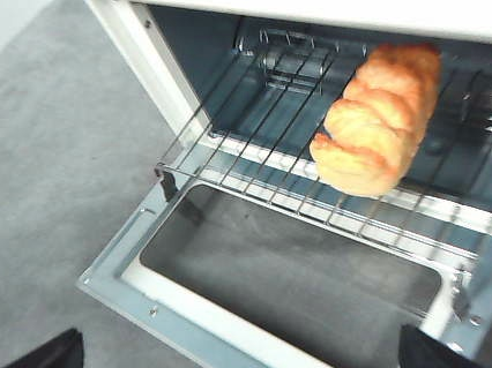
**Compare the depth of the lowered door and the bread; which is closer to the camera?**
the bread

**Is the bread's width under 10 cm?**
yep

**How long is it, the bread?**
10.3 cm

